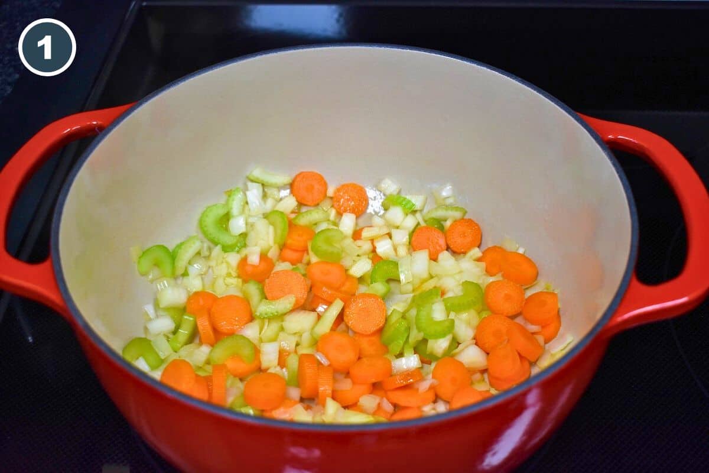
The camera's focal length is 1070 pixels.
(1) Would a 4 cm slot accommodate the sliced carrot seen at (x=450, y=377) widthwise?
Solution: yes
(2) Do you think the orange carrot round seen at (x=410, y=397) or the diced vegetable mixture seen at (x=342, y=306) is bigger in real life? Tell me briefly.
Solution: That's the diced vegetable mixture.
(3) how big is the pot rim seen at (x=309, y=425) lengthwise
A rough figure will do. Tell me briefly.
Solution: Approximately 24 cm.
